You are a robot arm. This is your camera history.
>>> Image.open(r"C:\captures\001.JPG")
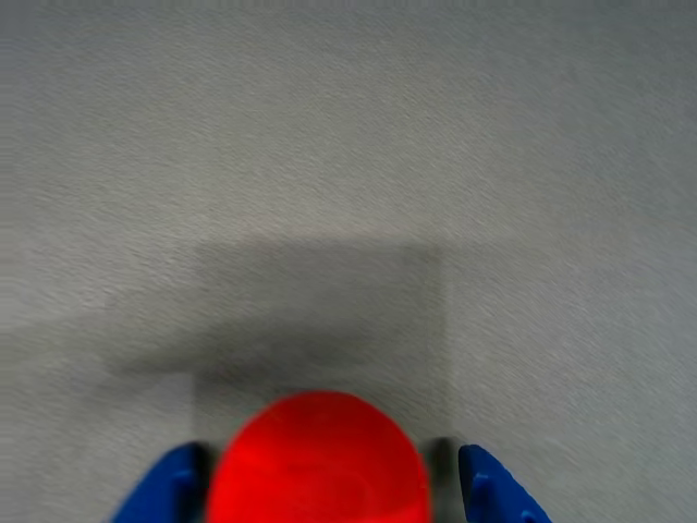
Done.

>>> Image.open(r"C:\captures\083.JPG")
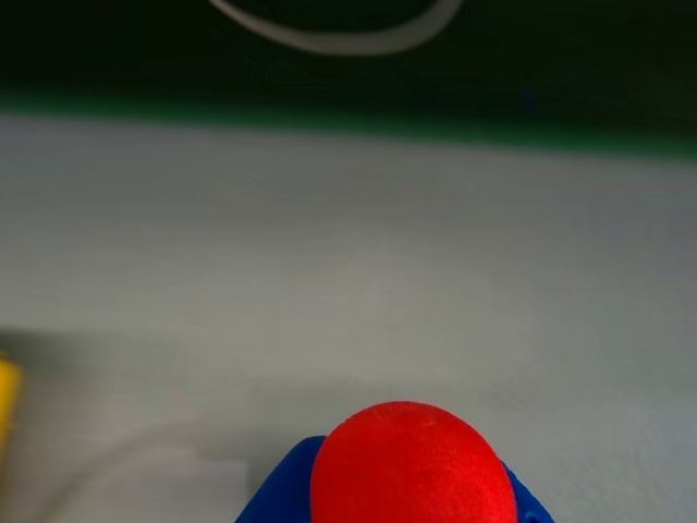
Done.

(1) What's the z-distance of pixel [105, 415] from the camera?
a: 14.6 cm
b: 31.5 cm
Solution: a
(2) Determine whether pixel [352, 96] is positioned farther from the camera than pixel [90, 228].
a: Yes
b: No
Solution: a
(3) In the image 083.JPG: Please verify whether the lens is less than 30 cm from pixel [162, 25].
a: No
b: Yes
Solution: b
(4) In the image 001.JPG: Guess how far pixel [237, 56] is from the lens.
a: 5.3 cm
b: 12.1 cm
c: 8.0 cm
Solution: b
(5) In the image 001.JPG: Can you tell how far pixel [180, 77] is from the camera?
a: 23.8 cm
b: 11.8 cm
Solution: b
